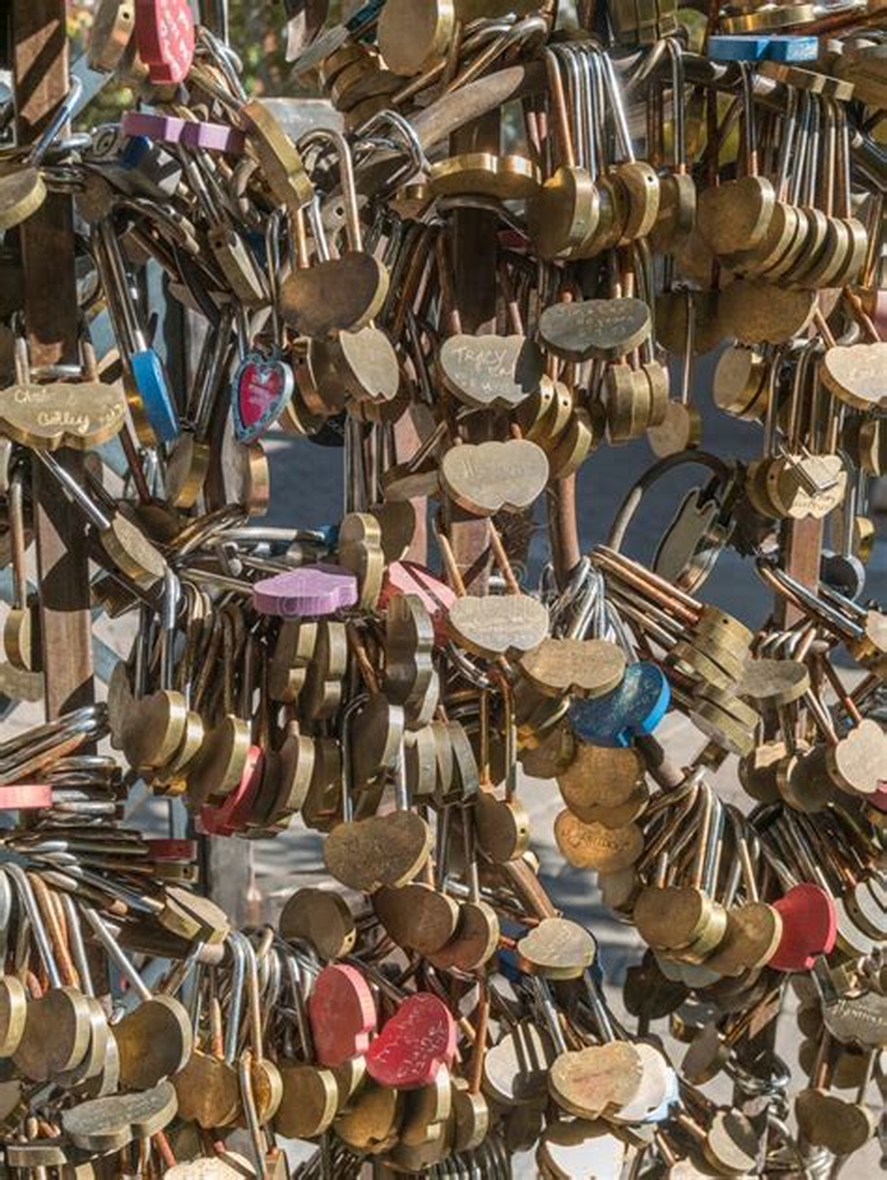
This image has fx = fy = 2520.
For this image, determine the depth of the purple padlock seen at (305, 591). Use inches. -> Close to 36.8 in.
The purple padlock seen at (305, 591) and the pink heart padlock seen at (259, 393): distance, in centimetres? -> Around 7.5 cm.
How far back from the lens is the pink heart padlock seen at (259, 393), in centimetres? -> About 93.2 cm from the camera.
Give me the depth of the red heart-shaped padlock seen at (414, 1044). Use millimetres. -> Roughly 997 mm from the viewpoint.
